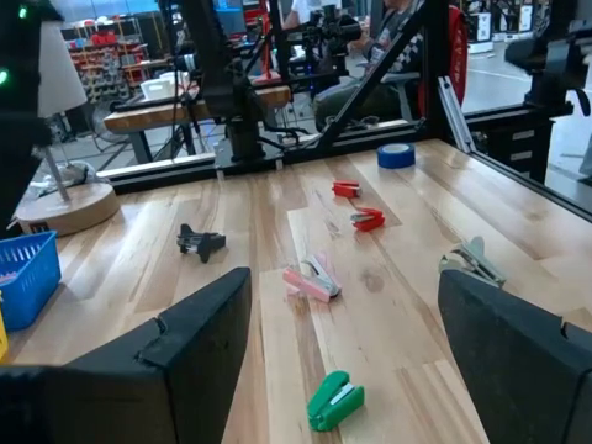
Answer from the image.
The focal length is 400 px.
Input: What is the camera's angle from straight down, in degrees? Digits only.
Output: 63
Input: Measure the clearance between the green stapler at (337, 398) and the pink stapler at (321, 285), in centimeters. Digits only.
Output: 10
